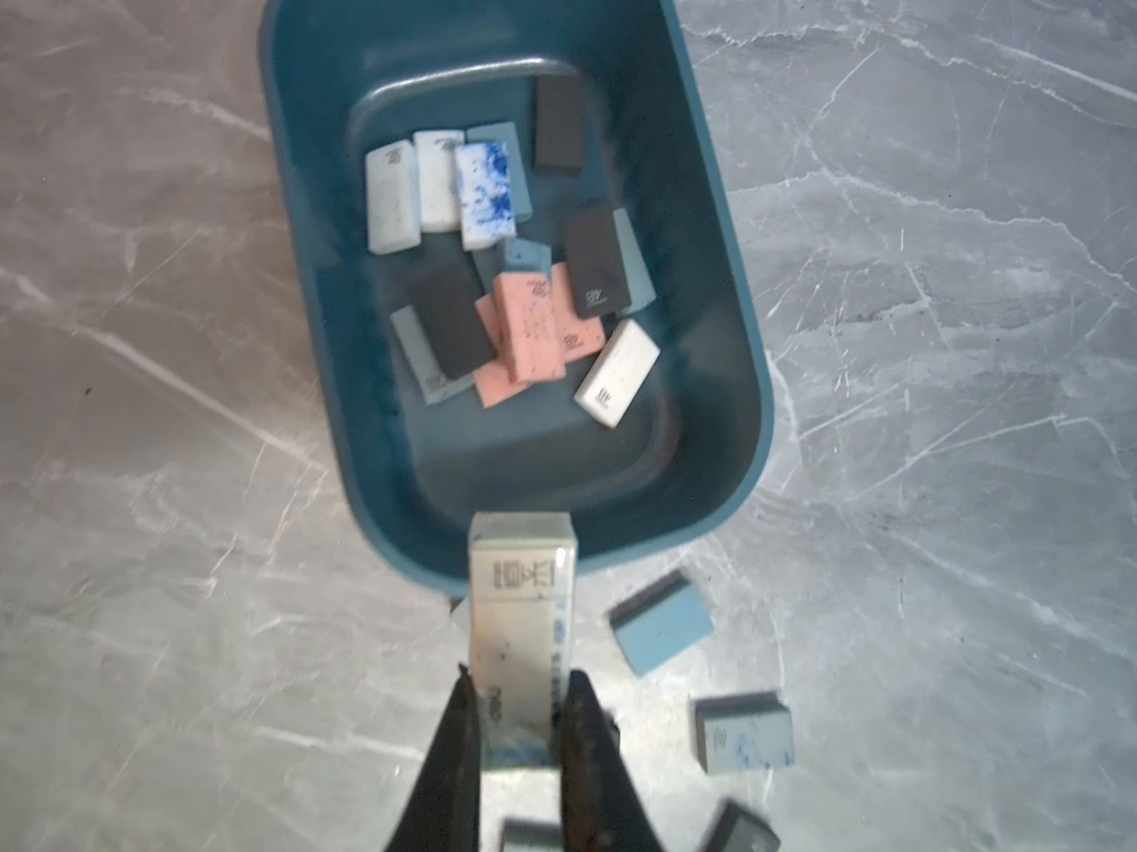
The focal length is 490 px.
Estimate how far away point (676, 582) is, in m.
0.244
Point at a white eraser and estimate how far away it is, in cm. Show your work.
Location: (623, 365)
Endpoints: (592, 415), (644, 331)
Apparent size = sqrt((644 - 592)^2 + (415 - 331)^2) = 99 px
Actual size: about 4.6 cm
Distance from the camera = focal length * actual size / apparent size = 490 * 4.6 / 99 = 22.8 cm
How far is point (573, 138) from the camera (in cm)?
24.2
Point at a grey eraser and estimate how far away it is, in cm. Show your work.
Location: (744, 734)
Endpoints: (695, 737), (791, 728)
Apparent size = sqrt((791 - 695)^2 + (737 - 728)^2) = 96 px
Actual size: about 4.7 cm
Distance from the camera = focal length * actual size / apparent size = 490 * 4.7 / 96 = 24.0 cm
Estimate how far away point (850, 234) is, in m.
0.267
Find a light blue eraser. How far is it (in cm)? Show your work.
Location: (633, 262)
Endpoints: (631, 223), (638, 310)
Apparent size = sqrt((638 - 631)^2 + (310 - 223)^2) = 87 px
Actual size: about 4.0 cm
Distance from the camera = focal length * actual size / apparent size = 490 * 4.0 / 87 = 22.5 cm
